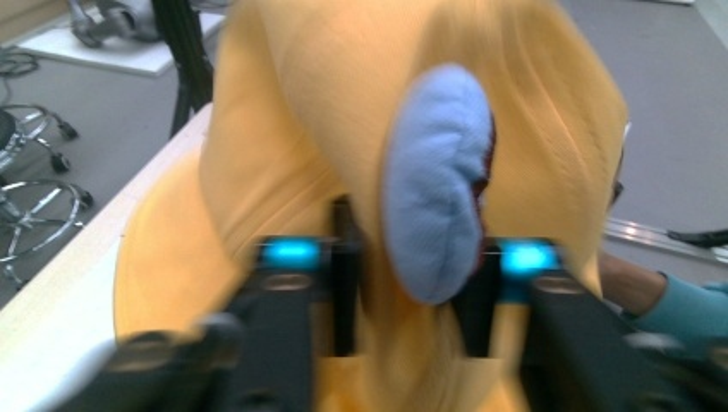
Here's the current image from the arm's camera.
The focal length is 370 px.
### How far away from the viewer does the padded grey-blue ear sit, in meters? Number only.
0.07

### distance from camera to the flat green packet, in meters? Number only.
Flat green packet not visible.

